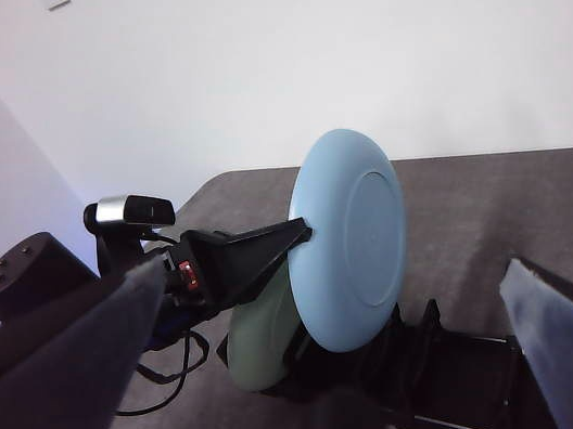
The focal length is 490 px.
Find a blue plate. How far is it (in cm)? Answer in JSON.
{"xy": [345, 274], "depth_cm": 37.9}
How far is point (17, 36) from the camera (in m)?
1.189
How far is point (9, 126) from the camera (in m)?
1.366
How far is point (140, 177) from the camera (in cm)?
134.2
